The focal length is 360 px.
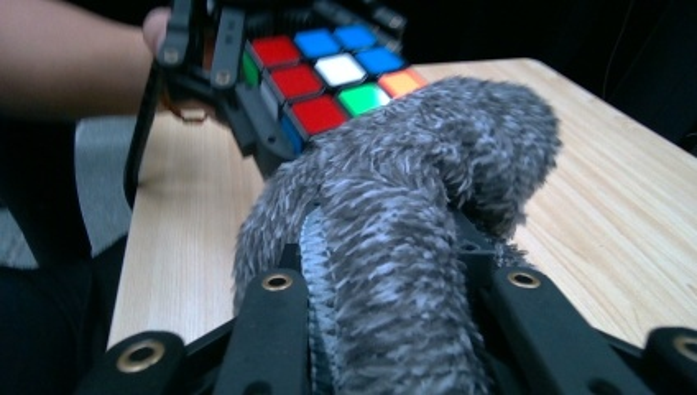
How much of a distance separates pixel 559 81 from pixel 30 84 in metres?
0.642

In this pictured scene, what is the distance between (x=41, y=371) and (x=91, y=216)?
1019mm

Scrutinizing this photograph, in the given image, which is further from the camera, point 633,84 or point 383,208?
point 633,84

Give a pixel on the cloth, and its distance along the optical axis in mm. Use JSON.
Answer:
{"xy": [411, 214], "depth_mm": 72}

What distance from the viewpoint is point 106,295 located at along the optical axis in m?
0.300

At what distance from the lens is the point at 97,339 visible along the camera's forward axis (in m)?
0.267

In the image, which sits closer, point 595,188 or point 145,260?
point 145,260

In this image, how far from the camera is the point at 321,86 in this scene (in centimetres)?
17.1

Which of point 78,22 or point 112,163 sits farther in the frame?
point 112,163

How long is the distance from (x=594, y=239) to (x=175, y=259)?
34.6 cm

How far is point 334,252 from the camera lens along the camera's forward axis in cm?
7.4

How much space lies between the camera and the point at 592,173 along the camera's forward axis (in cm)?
37.7

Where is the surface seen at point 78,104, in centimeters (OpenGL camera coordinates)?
(-22.1, 7.6, -29.1)

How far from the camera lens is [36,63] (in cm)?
26.8

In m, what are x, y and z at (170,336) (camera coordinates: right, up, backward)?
(-0.031, -0.024, -0.062)

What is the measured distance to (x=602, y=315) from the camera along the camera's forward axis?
0.831 feet

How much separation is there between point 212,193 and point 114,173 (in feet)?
3.666

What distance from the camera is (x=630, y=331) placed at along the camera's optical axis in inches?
9.66
